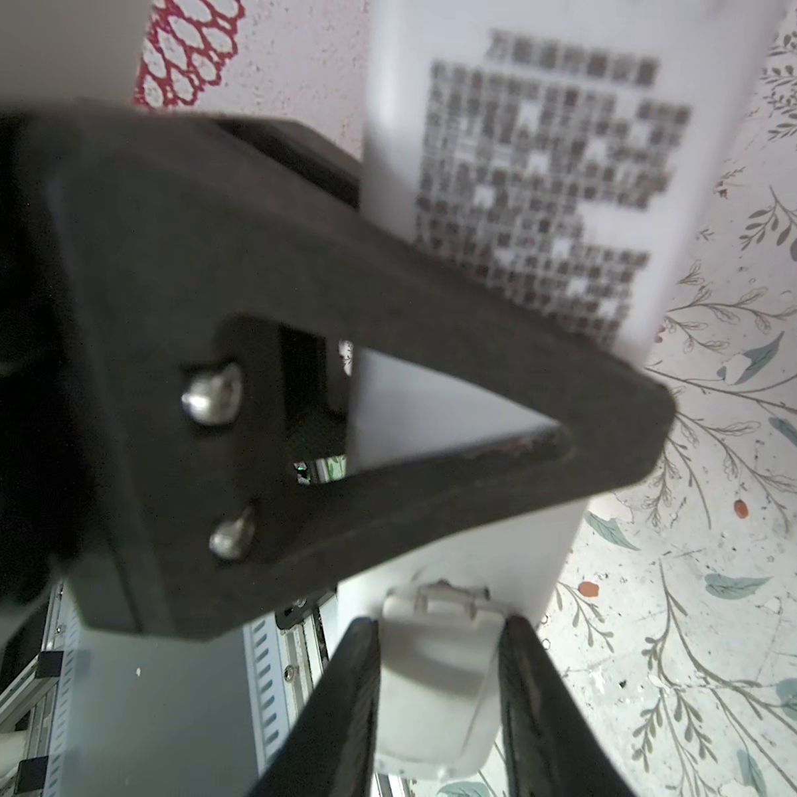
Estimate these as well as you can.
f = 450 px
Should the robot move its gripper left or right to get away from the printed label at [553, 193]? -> Left
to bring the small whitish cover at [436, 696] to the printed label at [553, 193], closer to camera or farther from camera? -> Closer
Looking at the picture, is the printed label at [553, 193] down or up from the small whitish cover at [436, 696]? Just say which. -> Up
